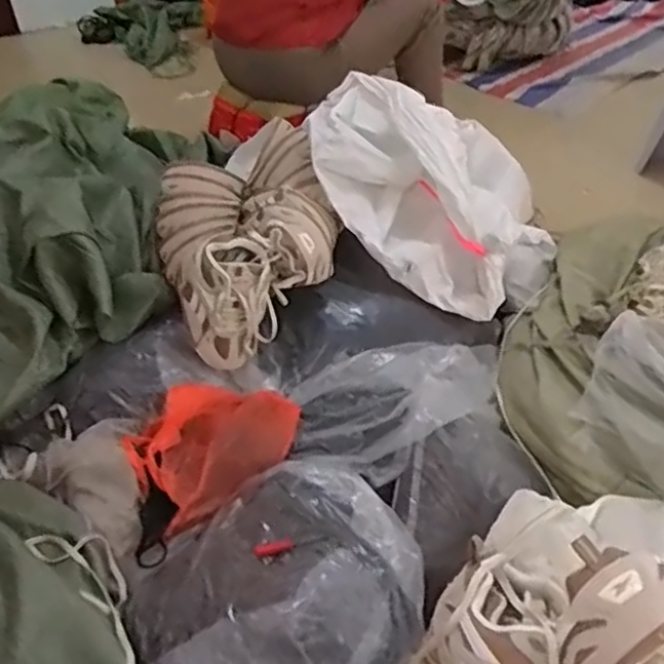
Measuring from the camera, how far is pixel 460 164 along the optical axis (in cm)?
120.1

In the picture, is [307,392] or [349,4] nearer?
[307,392]

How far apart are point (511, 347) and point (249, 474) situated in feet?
1.703

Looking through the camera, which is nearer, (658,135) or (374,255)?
(374,255)

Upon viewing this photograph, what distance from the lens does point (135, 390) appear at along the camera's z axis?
1.019 m

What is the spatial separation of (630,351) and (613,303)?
13.7 cm

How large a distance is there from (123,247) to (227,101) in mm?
627

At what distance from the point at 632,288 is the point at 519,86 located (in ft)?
5.340

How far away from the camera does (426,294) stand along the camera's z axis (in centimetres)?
120.8

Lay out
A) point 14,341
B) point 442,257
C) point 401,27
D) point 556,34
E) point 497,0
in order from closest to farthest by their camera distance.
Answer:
point 14,341 → point 442,257 → point 401,27 → point 497,0 → point 556,34

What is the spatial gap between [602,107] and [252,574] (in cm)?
204.5

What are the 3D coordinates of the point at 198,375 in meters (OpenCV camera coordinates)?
(-0.219, 0.069, 1.070)

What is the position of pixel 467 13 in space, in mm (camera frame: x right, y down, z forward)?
(500, -1174, 2341)

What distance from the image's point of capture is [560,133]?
214.6 centimetres

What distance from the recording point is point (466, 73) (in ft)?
8.133

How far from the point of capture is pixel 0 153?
1.179 metres

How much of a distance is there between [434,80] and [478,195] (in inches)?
31.52

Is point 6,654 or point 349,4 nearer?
point 6,654

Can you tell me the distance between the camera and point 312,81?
1655mm

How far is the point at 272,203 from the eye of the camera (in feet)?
3.769

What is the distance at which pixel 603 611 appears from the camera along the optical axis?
566 millimetres

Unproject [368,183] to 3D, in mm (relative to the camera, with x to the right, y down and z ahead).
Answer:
(70, -283, 1219)

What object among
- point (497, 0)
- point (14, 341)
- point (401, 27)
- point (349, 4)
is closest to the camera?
point (14, 341)
